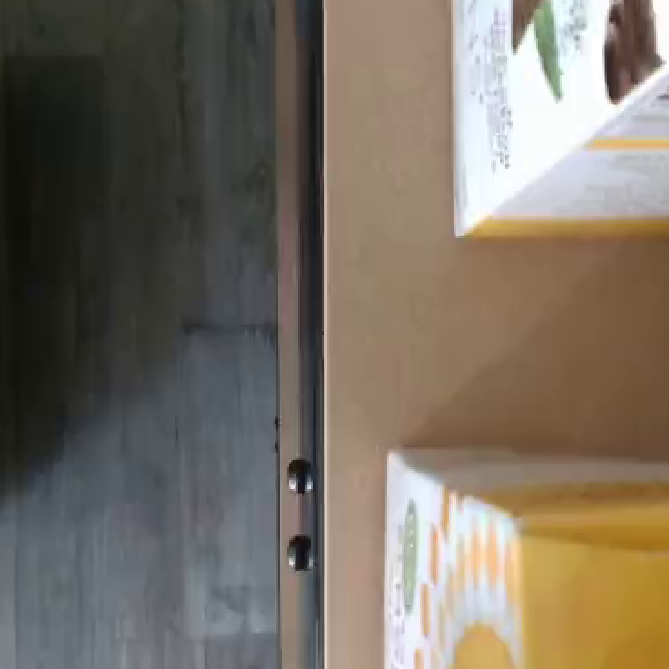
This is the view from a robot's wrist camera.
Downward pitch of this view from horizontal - 86°
